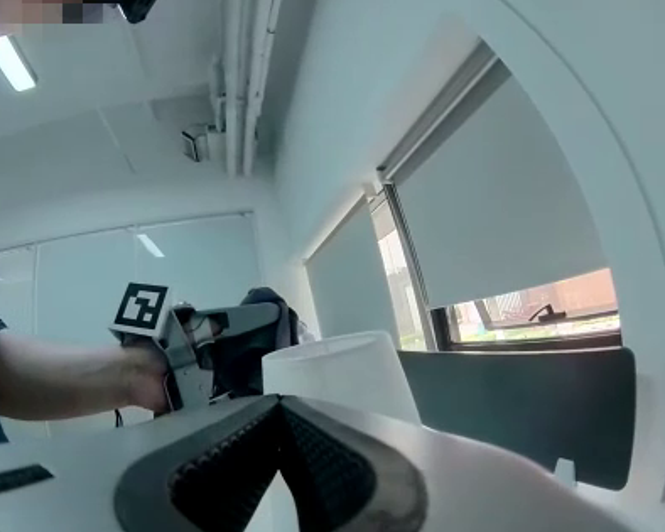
Q: Which is at a greater distance from the camera, point (127, 343) or the shade located at (329, 372)?
A: point (127, 343)
Q: Length of the straight line joining point (152, 173) and the shade located at (329, 372) (centimeters)? Number only.
A: 321
Q: Would you say point (129, 357) or point (328, 222) is farther from the camera?
A: point (328, 222)
Q: Distance from camera to point (152, 173) minus distance to point (502, 210): what is it (centimeters)? Number only.
A: 168
Q: How far away does point (198, 144) sit from the point where this was shot (centimeters)? Number only.
A: 247
Q: Compute the depth of point (161, 203) in camera coordinates. I need it in centimeters. Number only.
A: 235
